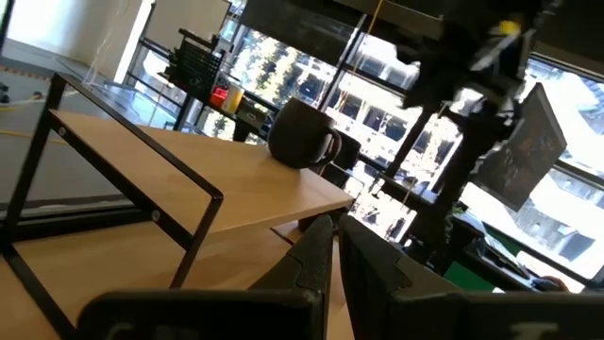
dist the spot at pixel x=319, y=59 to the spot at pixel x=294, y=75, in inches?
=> Approximately 12.4 in
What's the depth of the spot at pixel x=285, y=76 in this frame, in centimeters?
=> Approximately 344.4 cm
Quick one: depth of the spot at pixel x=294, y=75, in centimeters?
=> Approximately 340.9 cm
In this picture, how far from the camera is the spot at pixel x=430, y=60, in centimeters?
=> Approximately 41.3 cm
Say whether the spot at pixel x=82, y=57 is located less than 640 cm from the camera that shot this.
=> Yes
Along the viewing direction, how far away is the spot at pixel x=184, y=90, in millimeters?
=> Approximately 2337 mm
